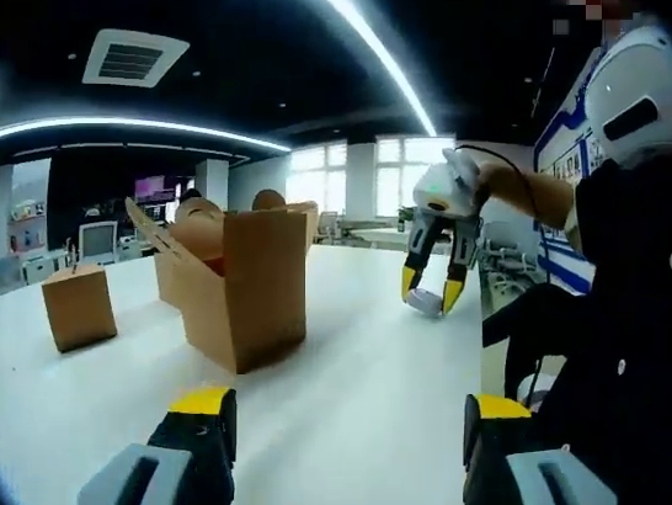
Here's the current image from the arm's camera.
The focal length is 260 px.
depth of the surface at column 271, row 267 about 211 mm
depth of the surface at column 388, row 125 about 4155 mm
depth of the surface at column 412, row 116 about 3706 mm
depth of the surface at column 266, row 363 about 208 mm
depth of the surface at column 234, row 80 about 2523 mm
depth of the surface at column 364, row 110 about 3631 mm
